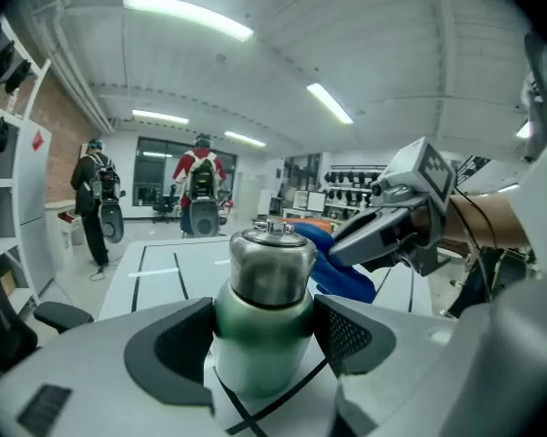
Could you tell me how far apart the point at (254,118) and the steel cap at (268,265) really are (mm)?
4029 millimetres

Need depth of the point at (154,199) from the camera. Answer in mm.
3684 millimetres

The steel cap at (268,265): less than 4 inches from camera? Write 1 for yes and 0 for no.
1

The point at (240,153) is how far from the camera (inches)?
197.3 inches

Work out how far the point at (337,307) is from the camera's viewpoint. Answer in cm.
6.9 centimetres

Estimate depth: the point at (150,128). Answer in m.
3.162 metres

